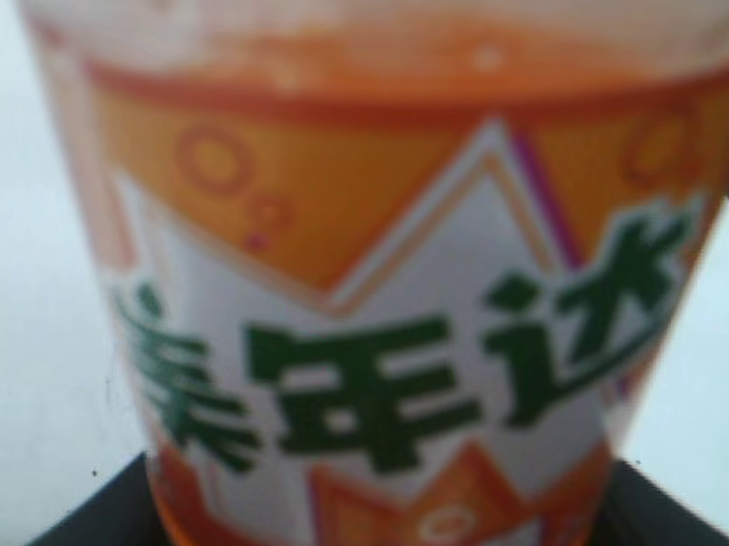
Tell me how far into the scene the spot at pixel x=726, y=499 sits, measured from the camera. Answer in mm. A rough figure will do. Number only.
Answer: 186
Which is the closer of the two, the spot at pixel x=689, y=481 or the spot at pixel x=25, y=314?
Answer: spot at pixel x=689, y=481
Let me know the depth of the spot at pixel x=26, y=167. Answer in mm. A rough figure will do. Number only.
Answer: 290
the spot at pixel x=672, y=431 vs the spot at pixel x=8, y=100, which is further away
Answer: spot at pixel x=8, y=100
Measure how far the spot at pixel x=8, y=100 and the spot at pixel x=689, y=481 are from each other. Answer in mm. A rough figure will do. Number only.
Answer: 329
